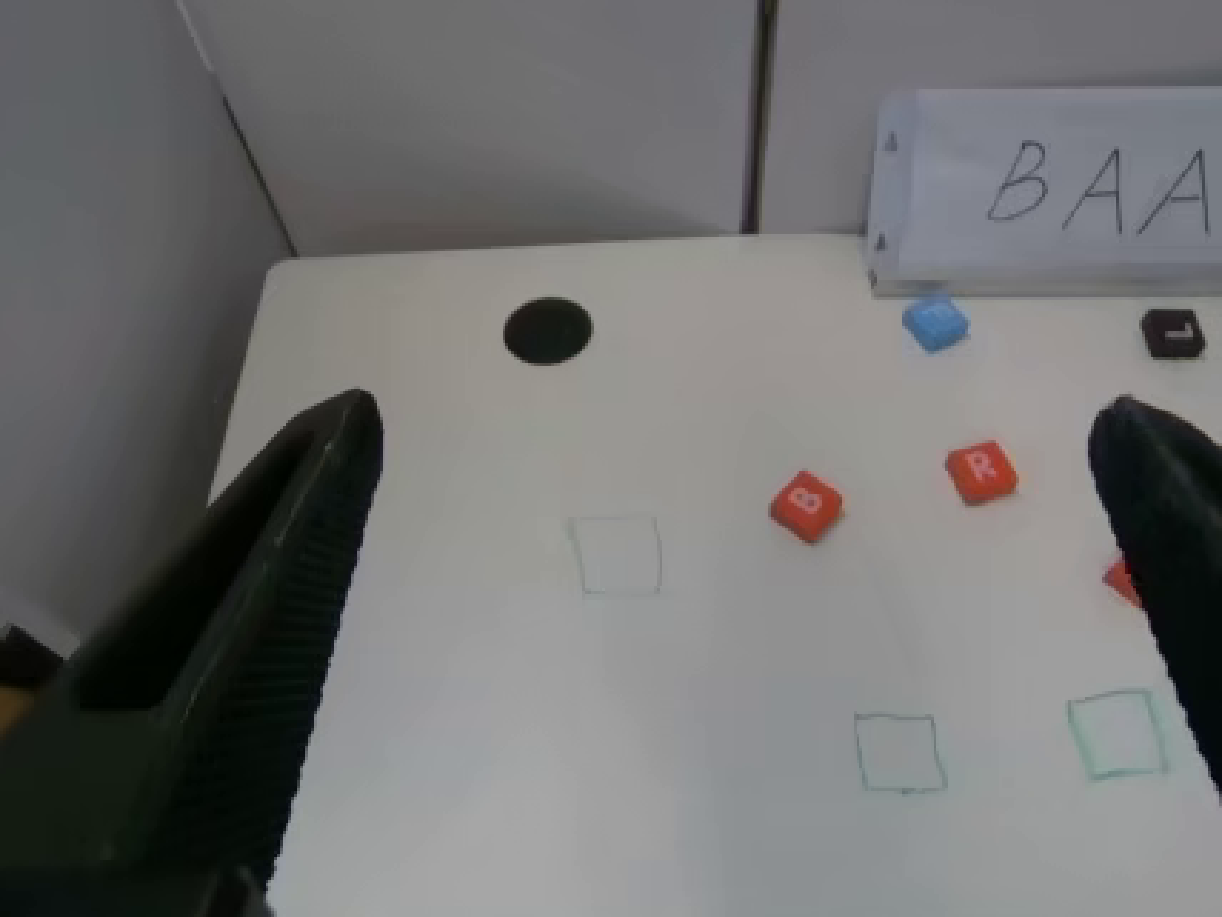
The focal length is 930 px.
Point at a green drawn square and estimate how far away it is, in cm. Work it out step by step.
Position in the image: (1126, 704)
Edge pixels: (1108, 692), (1125, 776)
Apparent size = sqrt((1125 - 1108)^2 + (776 - 692)^2) = 86 px
Physical size ≈ 4.1 cm
Distance from the camera = focal length * physical size / apparent size = 930 * 4.1 / 86 = 44.3 cm
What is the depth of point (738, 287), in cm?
63.1
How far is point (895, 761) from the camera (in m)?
0.45
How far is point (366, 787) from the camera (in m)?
0.45
